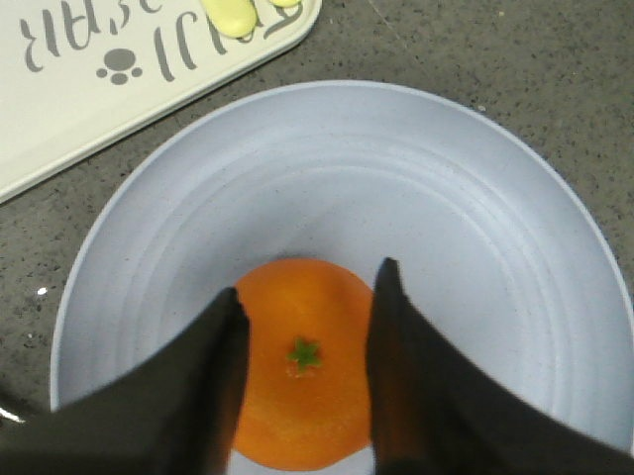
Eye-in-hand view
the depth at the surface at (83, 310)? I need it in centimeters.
Roughly 18.6 cm.

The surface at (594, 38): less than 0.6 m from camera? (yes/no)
Yes.

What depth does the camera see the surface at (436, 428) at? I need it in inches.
Roughly 3.1 in.

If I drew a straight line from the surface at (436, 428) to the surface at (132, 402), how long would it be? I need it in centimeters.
Roughly 4.7 cm.

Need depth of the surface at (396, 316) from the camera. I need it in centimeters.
Roughly 10.3 cm.

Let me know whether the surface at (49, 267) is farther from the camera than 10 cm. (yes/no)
Yes.

